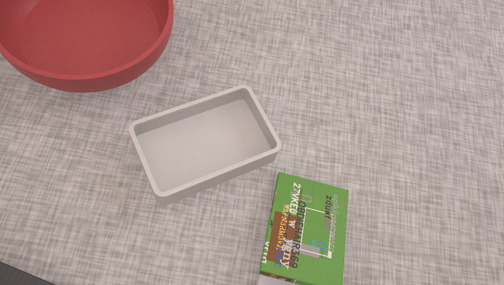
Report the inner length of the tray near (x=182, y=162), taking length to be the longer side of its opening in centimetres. 9.7
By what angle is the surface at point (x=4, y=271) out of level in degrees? 0
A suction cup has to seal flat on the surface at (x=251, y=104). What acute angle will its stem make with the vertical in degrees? 89
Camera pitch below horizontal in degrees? 63
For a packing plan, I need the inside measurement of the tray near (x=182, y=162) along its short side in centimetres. 5.9
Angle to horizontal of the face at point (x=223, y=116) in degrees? 0
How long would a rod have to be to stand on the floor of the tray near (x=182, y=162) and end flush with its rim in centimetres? 1.8
